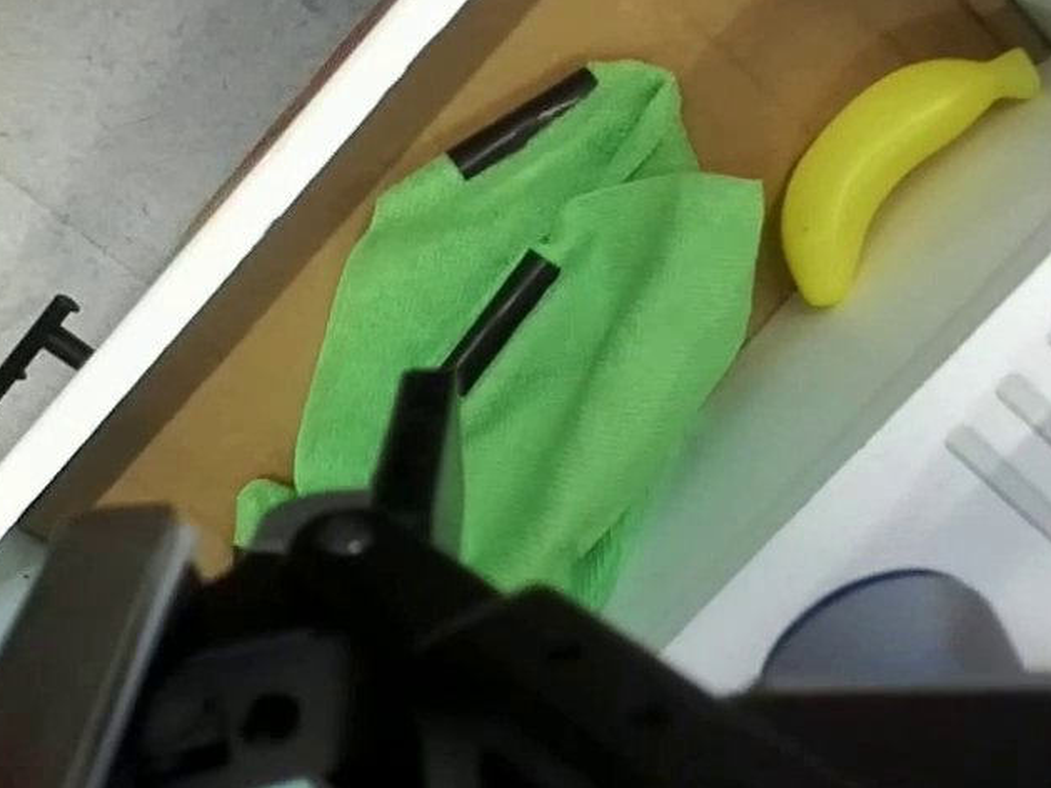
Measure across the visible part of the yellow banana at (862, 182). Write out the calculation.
Real span: about 8.2 cm
Edges: (788, 261), (977, 61)
Span in pixels = sqrt((977 - 788)^2 + (261 - 61)^2) = 275 px
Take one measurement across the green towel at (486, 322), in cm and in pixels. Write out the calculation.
Real span: about 11.2 cm
Edges: (349, 260), (692, 416)
Span in pixels = sqrt((692 - 349)^2 + (416 - 260)^2) = 377 px
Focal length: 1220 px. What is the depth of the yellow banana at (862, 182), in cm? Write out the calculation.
Distance from the camera = focal length * real span / span in pixels = 1220 * 8.2 / 275 = 36.4 cm
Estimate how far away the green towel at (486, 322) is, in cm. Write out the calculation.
Distance from the camera = focal length * real span / span in pixels = 1220 * 11.2 / 377 = 36.2 cm
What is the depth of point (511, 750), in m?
0.09
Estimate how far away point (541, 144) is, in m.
0.36
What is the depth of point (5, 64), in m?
0.83
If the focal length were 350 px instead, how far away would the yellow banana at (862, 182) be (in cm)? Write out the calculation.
Distance from the camera = focal length * real span / span in pixels = 350 * 8.2 / 275 = 10.4 cm
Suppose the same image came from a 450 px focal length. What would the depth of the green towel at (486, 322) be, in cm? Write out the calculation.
Distance from the camera = focal length * real span / span in pixels = 450 * 11.2 / 377 = 13.4 cm
